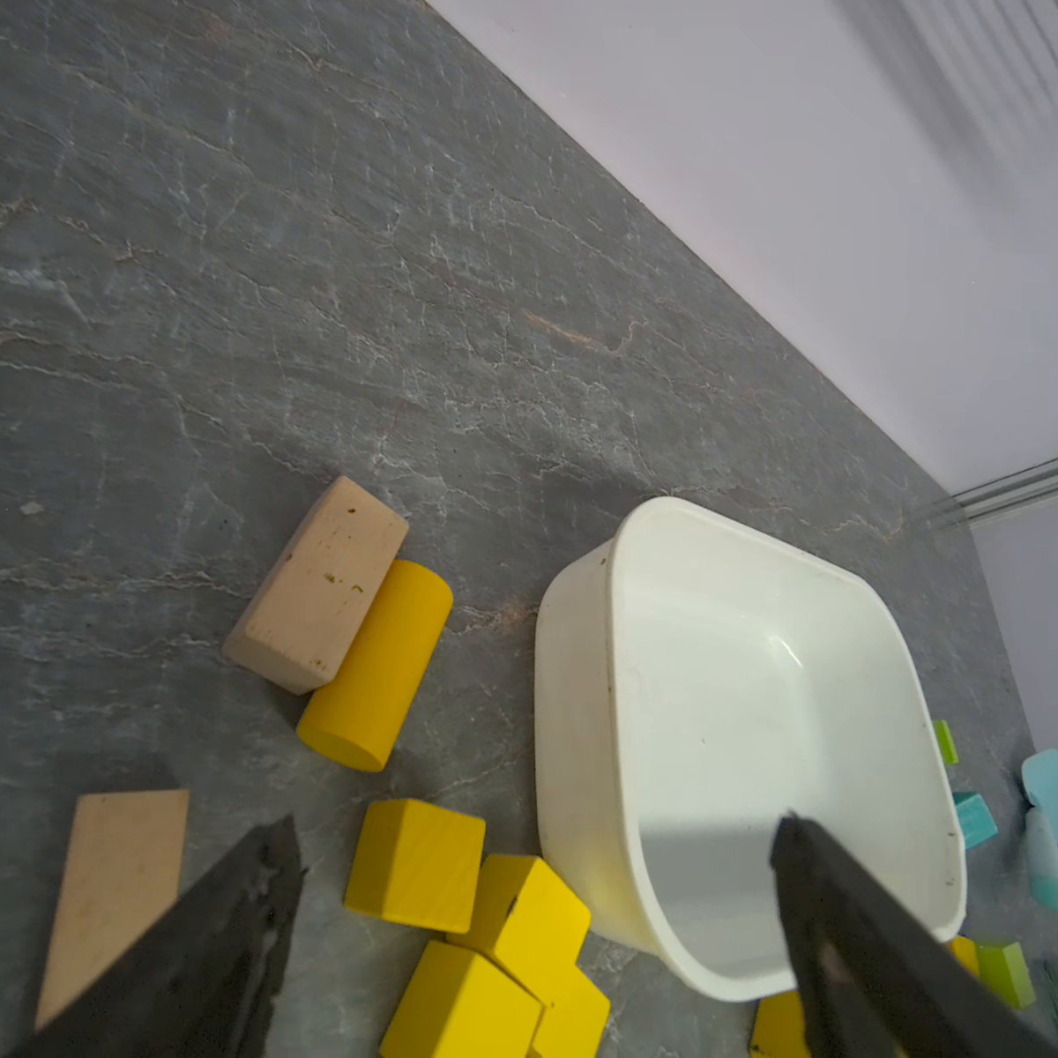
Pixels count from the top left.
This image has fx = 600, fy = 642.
Can you tell whether the yellow cube is broader than 5 cm? Answer yes or no.
No.

Tell me if the yellow cylinder is wider than 1 cm. Answer yes or no.
Yes.

Measure the straight-line distance from the tan block at (322, 584) to the yellow cylinder at (378, 663).
3.0 cm.

